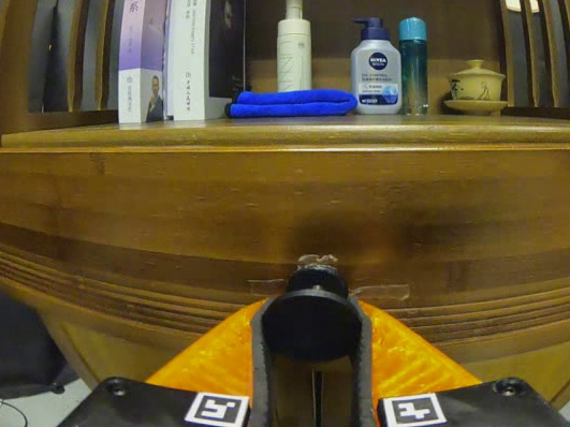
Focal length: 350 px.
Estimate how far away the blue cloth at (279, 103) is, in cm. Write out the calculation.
Physical span: about 13.6 cm
Endpoints: (229, 105), (355, 101)
Span in the image = sqrt((355 - 229)^2 + (105 - 101)^2) = 126 px
Depth = focal length * physical span / span in the image = 350 * 13.6 / 126 = 37.8 cm
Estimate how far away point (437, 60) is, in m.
0.506
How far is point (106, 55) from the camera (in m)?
0.347
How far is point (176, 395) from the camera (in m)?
0.067
